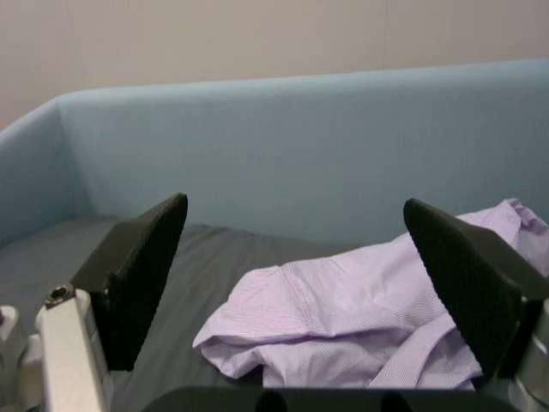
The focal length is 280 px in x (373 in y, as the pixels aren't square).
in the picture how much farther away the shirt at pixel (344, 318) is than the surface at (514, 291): ~0.359 m
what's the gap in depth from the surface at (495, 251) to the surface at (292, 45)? ~0.821 m
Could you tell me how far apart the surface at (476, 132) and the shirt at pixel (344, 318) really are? ~0.559 m
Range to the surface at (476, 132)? ~0.703 m
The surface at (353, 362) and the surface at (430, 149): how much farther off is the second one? ~0.341 m
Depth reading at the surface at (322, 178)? ~0.845 m
